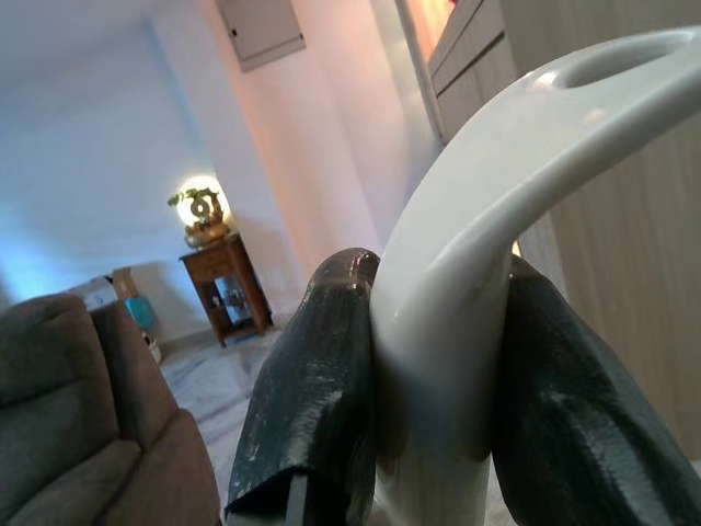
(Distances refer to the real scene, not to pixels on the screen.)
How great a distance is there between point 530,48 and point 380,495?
1.02 metres

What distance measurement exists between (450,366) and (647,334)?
1.20m

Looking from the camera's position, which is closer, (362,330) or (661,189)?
(362,330)

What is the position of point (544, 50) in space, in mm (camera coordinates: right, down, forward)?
(395, -421, 905)

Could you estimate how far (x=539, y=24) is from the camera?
35.24 inches

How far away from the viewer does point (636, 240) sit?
96.9 cm

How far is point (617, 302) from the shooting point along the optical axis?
1.02 meters

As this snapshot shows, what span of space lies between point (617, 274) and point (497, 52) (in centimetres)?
56.5

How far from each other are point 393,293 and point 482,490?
4.7 cm

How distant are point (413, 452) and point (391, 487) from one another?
1.1cm

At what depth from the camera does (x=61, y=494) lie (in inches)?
36.03

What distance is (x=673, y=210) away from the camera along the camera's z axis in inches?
37.10

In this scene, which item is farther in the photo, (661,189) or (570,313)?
(661,189)

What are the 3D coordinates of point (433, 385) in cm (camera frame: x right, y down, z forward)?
(1.2, 1.8, 6.3)

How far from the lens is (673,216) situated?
94.6 cm

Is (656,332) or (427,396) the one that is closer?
(427,396)

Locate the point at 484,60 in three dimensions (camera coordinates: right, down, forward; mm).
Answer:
(323, -476, 1075)

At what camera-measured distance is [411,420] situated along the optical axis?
0.07 meters

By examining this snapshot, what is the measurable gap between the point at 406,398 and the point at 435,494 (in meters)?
0.02

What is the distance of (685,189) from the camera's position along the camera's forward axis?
0.93 m

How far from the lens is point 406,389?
0.06 m
